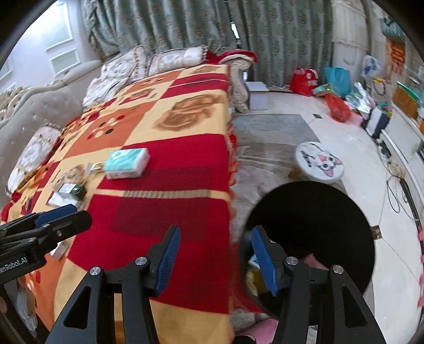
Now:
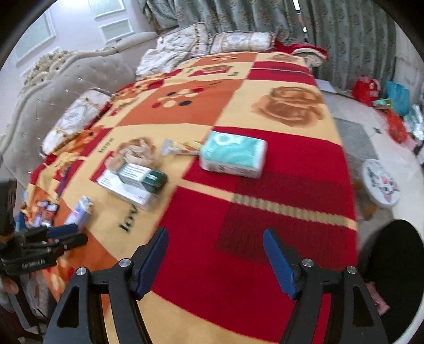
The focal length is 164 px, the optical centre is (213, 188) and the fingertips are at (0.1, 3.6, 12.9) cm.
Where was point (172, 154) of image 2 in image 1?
[93, 173]
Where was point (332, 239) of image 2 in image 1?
[194, 208]
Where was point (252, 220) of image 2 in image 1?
[133, 206]
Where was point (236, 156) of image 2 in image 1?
[123, 164]
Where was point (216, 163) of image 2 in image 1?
[112, 172]
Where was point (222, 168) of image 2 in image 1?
[116, 174]
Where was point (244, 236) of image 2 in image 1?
[127, 217]
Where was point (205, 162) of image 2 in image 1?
[107, 173]
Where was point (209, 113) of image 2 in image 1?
[122, 136]
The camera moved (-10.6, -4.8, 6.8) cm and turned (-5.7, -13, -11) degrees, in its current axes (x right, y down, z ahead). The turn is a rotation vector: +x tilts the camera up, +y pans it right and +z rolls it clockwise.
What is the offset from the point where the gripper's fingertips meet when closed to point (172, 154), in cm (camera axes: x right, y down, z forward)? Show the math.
Match in image 1: (93, 173)
Lens distortion: too large to triangulate
Depth: about 25.5 cm
Right of the camera: about -6.6 cm
Down from the camera: about -5.4 cm
From the fingertips = (right, down, depth) - fingertips = (-6.6, -5.4, 25.5) - (0.1, 3.6, 12.9) = (-6.7, -9.0, 12.6) cm
Is that point where the fingertips would close? no
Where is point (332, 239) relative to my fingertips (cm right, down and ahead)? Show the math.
Match in image 1: (194, 208)
Lens distortion: too large to triangulate
Depth: about 13.2 cm
Right of the camera: about 12.5 cm
Down from the camera: about 5.3 cm
From the fingertips = (right, down, depth) - fingertips = (12.5, 5.3, 13.2) - (0.1, 3.6, 12.9) = (12.4, 1.7, 0.3) cm
Is that point where the fingertips would close? no
